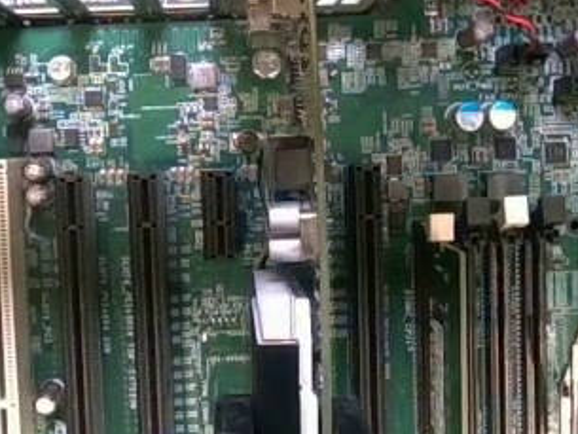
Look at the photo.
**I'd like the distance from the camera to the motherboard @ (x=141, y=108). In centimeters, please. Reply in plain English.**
The motherboard @ (x=141, y=108) sits 20.8 cm from the camera.

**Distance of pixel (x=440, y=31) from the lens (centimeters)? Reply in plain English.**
The camera is separated from pixel (x=440, y=31) by 21.4 cm.

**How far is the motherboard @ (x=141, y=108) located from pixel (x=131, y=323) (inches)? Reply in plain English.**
The 3D distance between the motherboard @ (x=141, y=108) and pixel (x=131, y=323) comes to 2.4 in.

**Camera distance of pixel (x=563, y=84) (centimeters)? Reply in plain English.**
The camera sees pixel (x=563, y=84) at a depth of 21.7 cm.

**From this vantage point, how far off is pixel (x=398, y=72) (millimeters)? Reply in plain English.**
From the viewpoint of this photo, pixel (x=398, y=72) is 214 mm away.

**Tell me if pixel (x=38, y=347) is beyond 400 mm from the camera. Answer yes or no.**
No

